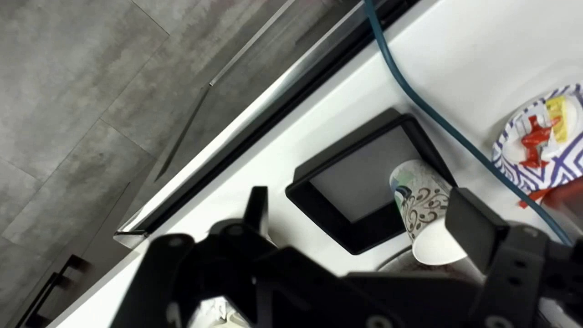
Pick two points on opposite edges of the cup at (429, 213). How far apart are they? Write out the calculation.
Physical size ≈ 13.2 cm
Endpoints: (413, 160), (444, 264)
Apparent size = sqrt((444 - 413)^2 + (264 - 160)^2) = 109 px
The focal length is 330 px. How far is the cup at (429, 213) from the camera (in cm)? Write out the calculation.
Depth = focal length * physical size / apparent size = 330 * 13.2 / 109 = 40.0 cm
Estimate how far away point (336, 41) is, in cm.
40.5
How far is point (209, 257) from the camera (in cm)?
11.1
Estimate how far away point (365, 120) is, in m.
0.416
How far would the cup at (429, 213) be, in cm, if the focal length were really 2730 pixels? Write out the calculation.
Depth = focal length * physical size / apparent size = 2730 * 13.2 / 109 = 330.6 cm
